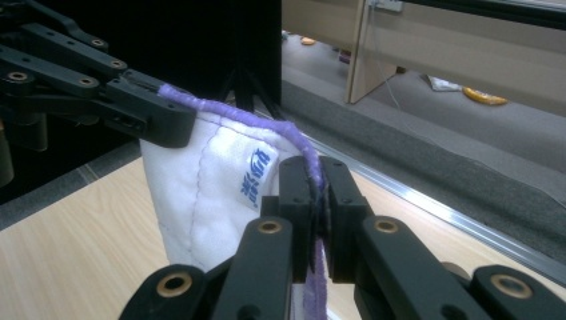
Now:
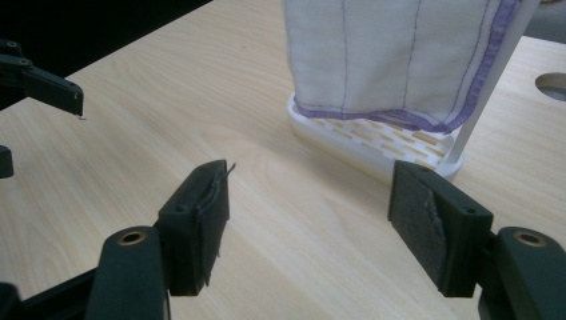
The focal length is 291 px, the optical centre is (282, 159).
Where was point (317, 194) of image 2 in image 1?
out of view
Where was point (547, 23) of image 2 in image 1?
[489, 127]
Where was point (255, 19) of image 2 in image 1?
hidden
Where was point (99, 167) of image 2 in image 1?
out of view
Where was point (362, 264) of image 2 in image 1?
out of view
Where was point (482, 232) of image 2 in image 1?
on the gripper
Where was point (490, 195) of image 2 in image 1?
out of view
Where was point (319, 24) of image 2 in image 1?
hidden
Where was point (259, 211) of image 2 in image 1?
out of view
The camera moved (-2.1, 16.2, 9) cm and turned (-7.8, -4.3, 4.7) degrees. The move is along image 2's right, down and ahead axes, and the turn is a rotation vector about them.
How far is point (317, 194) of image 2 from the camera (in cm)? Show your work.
Same point in image 1: out of view, so can't triangulate
Depth: about 25.2 cm
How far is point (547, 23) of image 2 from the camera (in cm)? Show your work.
Same point in image 1: (489, 127)
Lens distortion: small
With the camera's turn undone = (489, 127) rotated by (7.8, 4.3, -4.7) degrees = (525, 63)
Shift in y = 63 - 23 = 40 px
Pixels from centre = 63 - 159 = -96 px
Depth = (focal length * move down - pixels from centre * move ahead) / shift = (291 * 16.2 - (-96) * 9) / 40 = (4714.2 - (-864)) / 40 = 5578.2 / 40 = 139.5 cm
